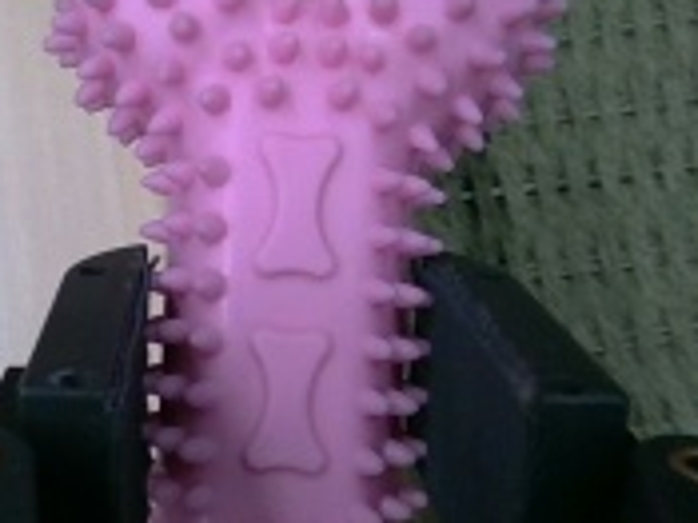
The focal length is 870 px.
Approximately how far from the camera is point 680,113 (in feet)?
0.960

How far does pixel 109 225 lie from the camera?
0.269 m

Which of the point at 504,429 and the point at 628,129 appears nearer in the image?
the point at 504,429

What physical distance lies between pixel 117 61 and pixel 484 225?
210 millimetres

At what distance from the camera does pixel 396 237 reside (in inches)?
3.11

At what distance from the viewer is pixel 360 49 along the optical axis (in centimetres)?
7.9

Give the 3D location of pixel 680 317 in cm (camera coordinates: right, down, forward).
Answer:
(9.7, 1.7, 28.1)

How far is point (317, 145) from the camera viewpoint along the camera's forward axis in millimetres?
77

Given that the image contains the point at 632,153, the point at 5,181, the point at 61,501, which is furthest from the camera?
the point at 632,153

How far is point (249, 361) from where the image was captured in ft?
0.249

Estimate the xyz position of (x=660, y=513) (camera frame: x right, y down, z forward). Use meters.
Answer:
(0.021, 0.017, 0.065)

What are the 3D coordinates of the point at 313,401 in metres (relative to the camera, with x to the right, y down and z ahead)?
(-0.003, 0.012, 0.076)

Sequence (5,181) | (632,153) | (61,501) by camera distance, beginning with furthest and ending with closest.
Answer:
(632,153)
(5,181)
(61,501)

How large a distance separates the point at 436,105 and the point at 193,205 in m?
0.024

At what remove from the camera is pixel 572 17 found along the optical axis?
0.294 meters

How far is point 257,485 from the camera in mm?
76

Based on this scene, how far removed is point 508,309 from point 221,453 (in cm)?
2.9

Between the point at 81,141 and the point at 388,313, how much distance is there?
0.217 m

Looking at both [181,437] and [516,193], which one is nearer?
[181,437]

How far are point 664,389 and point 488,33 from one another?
21.8 centimetres

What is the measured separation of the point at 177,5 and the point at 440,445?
0.158ft

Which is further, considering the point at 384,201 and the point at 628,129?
the point at 628,129

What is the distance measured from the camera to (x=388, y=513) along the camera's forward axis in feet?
0.257
